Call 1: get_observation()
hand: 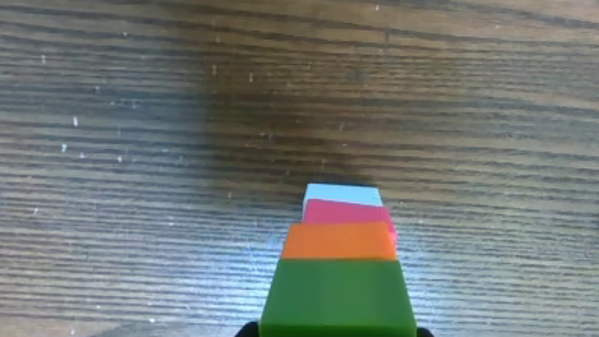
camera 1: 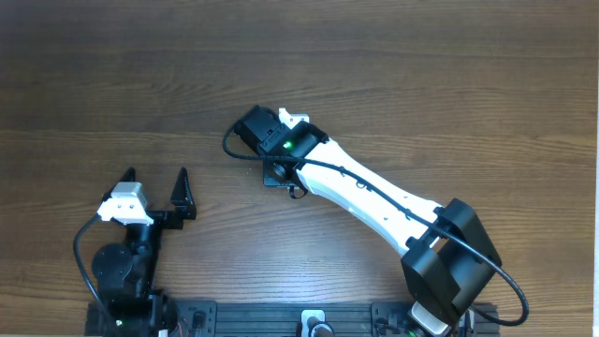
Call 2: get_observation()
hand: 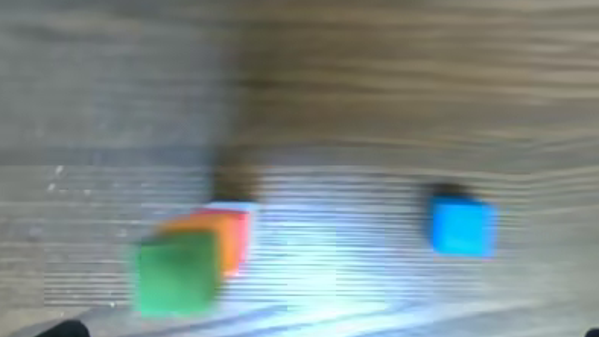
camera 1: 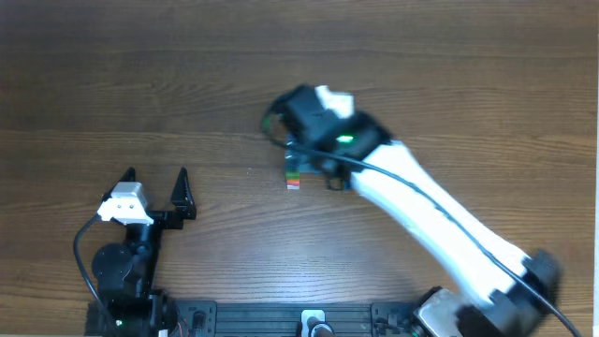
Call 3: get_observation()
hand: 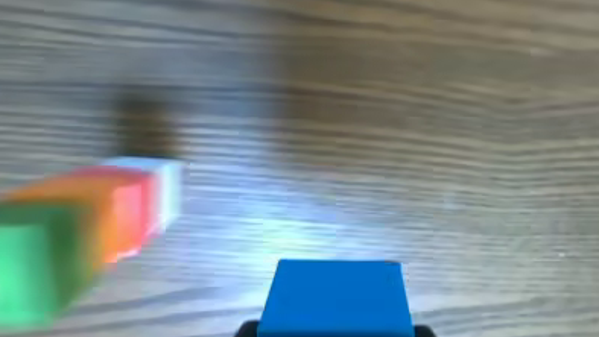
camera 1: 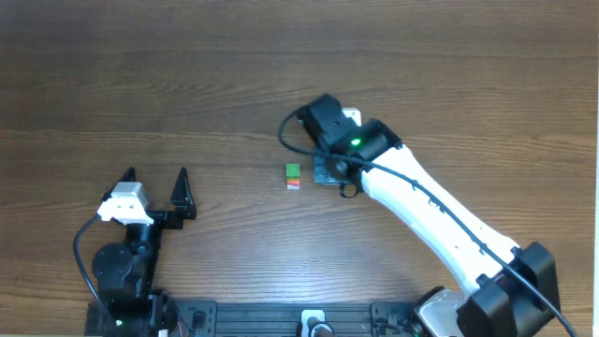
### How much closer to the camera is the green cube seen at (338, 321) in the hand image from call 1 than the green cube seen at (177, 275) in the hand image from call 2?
8.3 cm

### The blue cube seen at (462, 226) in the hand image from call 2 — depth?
~23.5 cm

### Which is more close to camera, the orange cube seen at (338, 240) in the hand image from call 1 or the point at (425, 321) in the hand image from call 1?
the orange cube seen at (338, 240) in the hand image from call 1

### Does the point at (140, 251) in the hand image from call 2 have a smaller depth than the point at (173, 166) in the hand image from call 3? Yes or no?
yes

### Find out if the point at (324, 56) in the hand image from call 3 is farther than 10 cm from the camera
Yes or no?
yes

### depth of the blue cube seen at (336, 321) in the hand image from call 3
~8.0 cm

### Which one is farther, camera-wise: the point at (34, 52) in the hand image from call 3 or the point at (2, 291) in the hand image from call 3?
the point at (34, 52) in the hand image from call 3

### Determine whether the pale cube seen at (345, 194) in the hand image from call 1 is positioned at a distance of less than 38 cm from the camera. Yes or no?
yes

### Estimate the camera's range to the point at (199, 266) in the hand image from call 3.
~21.6 cm

